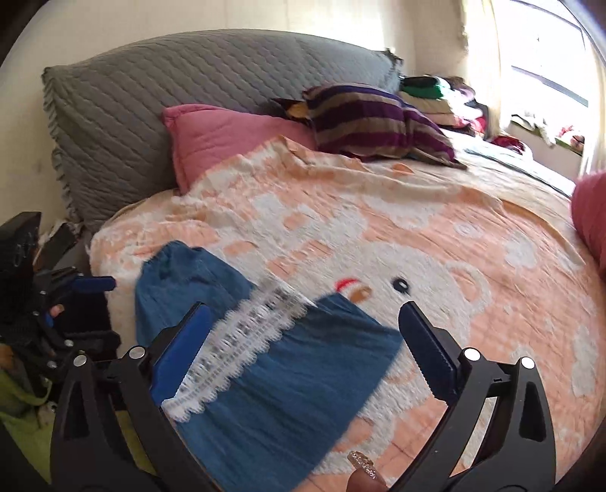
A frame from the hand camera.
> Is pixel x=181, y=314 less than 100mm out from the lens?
no
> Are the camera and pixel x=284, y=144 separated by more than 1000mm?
no
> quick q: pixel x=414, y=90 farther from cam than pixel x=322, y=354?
yes
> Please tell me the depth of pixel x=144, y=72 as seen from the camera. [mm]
467mm
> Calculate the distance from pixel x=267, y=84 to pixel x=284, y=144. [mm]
390mm
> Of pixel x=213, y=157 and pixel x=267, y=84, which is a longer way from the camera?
pixel x=267, y=84
